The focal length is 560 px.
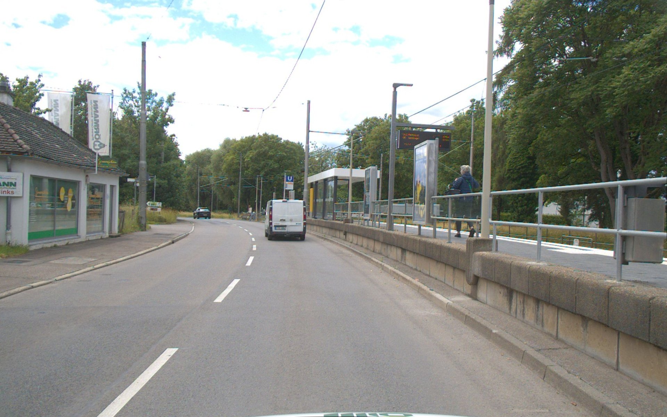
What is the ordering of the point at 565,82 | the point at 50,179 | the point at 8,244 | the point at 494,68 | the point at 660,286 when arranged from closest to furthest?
the point at 660,286 < the point at 494,68 < the point at 8,244 < the point at 50,179 < the point at 565,82

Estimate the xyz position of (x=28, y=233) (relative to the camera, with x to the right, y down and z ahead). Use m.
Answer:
(-8.81, 0.76, 15.93)

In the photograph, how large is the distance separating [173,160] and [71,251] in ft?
136

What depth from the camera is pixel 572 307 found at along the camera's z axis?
18.7ft

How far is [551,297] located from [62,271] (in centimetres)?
1102

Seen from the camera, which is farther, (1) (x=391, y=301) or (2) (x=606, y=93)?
(2) (x=606, y=93)

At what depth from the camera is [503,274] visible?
305 inches

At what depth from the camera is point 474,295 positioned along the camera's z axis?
30.1 feet

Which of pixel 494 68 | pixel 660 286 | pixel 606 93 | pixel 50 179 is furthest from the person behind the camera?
pixel 606 93

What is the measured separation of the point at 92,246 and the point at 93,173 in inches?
122

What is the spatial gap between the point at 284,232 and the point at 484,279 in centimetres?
1871

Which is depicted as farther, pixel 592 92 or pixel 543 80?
pixel 543 80

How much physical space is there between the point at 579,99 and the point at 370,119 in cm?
5251

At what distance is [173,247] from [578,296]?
19794 mm

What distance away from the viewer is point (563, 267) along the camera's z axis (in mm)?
6662

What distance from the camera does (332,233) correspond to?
3025 centimetres

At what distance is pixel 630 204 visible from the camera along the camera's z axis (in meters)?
5.12

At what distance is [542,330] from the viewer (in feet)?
21.6

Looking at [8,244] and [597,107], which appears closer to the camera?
[8,244]

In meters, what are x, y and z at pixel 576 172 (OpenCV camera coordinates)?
(16.31, -2.16, 38.52)

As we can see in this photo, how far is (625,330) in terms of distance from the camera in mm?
4725

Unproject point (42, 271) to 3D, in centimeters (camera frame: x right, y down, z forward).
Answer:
(-666, 142, 1261)

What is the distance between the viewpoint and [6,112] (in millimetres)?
18657
